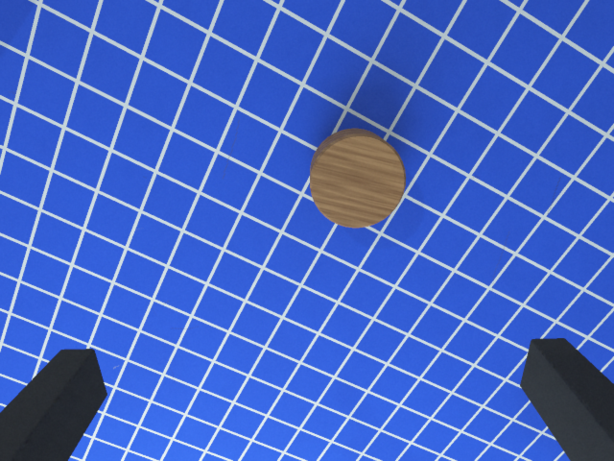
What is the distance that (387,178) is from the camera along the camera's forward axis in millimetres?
155

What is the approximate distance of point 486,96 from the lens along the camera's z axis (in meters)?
0.164

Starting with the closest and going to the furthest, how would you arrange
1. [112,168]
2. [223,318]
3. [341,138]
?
1. [341,138]
2. [112,168]
3. [223,318]

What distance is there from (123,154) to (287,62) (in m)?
0.082

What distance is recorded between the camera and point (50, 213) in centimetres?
18.4

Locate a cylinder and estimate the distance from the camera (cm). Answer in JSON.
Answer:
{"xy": [356, 178], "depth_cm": 15.5}

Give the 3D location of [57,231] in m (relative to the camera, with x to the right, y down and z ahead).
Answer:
(-0.119, 0.001, 0.187)

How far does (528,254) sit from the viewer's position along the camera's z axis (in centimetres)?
18.9

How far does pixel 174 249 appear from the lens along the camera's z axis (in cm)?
19.0

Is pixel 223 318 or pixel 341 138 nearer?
pixel 341 138

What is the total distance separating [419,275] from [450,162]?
0.056 meters

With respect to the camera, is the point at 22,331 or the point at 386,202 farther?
the point at 22,331

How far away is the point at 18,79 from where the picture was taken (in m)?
0.163

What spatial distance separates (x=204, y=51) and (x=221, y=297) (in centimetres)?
11.3

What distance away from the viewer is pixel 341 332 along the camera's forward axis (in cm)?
20.5

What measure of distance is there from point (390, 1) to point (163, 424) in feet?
0.799

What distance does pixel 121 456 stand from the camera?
23.7 centimetres

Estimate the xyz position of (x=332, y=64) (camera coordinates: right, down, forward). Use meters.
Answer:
(0.010, -0.068, 0.161)
